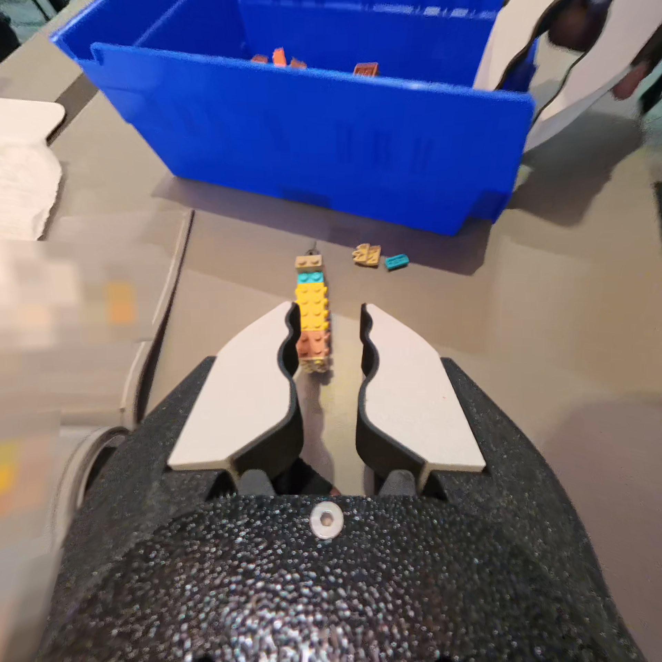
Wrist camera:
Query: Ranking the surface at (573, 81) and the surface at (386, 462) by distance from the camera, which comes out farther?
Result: surface at (573, 81)
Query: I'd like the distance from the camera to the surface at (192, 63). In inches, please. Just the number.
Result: 5.9
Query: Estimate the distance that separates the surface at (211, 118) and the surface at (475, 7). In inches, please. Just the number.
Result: 9.7
